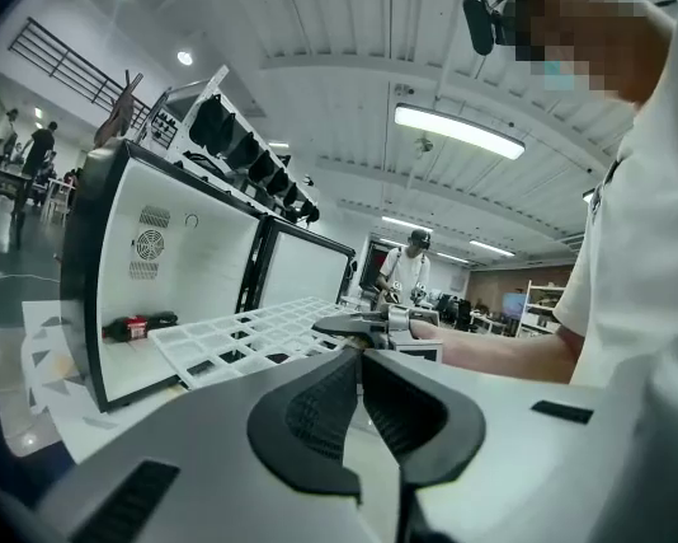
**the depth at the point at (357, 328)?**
0.3 meters

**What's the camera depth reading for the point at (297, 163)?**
2.9 meters

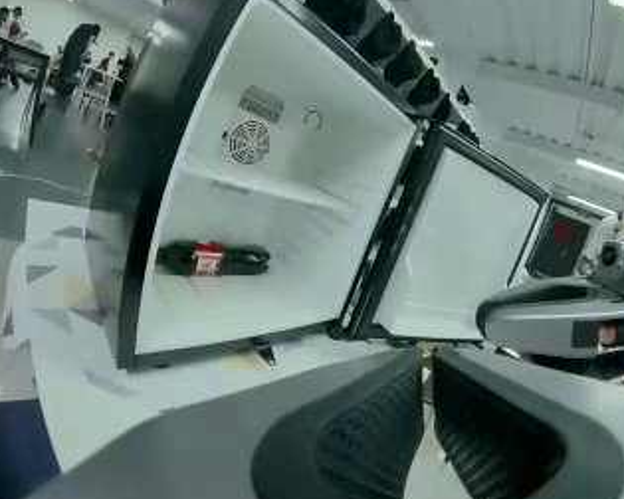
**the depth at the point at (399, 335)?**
0.6 meters

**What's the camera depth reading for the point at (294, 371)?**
0.5 meters

